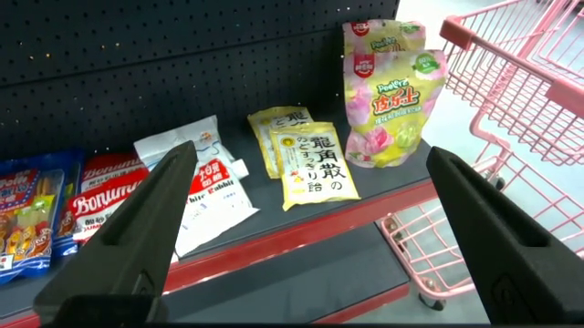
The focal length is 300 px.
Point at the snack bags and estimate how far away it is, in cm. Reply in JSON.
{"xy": [315, 169], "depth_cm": 52.8}
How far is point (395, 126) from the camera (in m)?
0.517
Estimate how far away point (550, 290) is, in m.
0.067
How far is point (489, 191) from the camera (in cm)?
9.7
